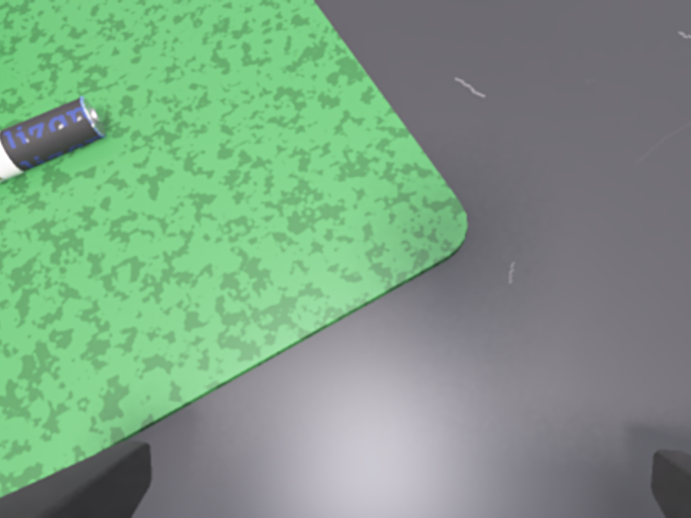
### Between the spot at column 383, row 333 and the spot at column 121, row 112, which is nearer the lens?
The spot at column 383, row 333.

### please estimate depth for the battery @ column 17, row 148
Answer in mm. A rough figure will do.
205 millimetres.

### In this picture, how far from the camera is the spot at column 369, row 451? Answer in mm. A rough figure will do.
162 millimetres.

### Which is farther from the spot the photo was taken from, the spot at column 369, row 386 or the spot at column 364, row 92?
The spot at column 364, row 92.

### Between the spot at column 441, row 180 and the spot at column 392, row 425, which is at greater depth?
The spot at column 441, row 180.

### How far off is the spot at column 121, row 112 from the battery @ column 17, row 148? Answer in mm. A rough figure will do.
34 millimetres.

